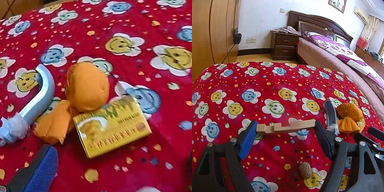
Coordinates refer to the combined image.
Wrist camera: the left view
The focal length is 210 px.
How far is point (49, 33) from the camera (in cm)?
24.6
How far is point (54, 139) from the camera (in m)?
0.12
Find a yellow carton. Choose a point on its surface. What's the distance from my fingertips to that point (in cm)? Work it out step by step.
Where the fingertips would meet: at (127, 149), depth ~ 12.9 cm
Yellow carton: at (112, 128), depth ~ 12.3 cm
Ahead = object depth - fingertip depth = 12.3 - 12.9 = -0.6 cm
Right of the fingertips ~ -0.9 cm
Down from the fingertips ~ -1.5 cm
Total distance = sqrt(ahead**2 + right**2 + down**2) = sqrt((-0.6)**2 + (-0.9)**2 + (-1.5)**2) = 1.8 cm
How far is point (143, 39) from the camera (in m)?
0.21
